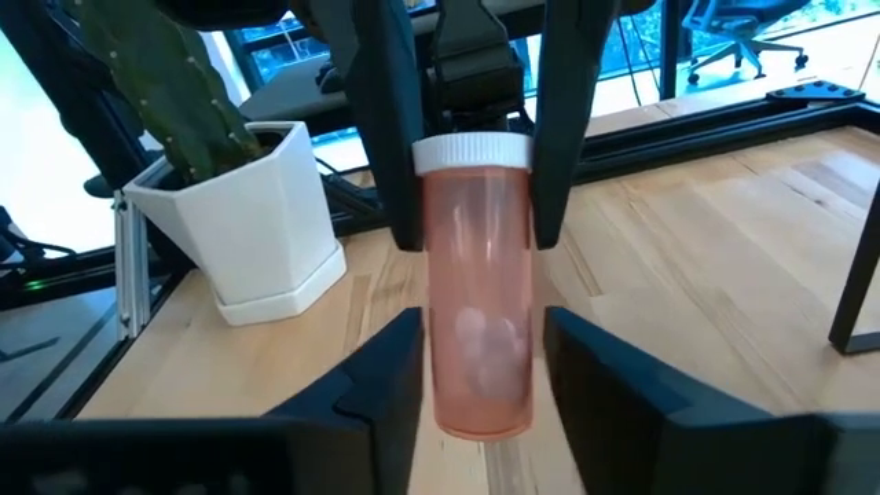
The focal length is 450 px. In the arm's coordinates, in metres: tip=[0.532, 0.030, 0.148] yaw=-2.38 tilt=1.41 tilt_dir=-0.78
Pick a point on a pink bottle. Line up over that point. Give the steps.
Pink bottle: at (475, 294)
Going straight down, the gripper lands at: (492, 323)
Gap right in the picture: about -0.003 m
Gap up in the picture: about -0.009 m (as if seen from straight overhead; perspective puts the point's pixel above the landing spot)
Picture right, in the arm's axes = (cos(yaw), sin(yaw)) = (cos(-2.38), sin(-2.38)) = (-0.724, -0.690)
Picture up, in the arm's axes = (-sin(yaw), cos(yaw)) = (0.690, -0.724)
Move = gap right * picture right + gap up * picture up = -0.003 * (-0.724, -0.690) + (-0.009) * (0.690, -0.724) = (-0.004, 0.009) m
Goal = tip + move = (0.532, 0.030) + (-0.004, 0.009) = (0.528, 0.039) m
Distance to move = sqrt((-0.004)^2 + 0.009^2) = 0.010 m
Lined up before the move (within 0.02 m)? 0.010 < 0.02, so yes
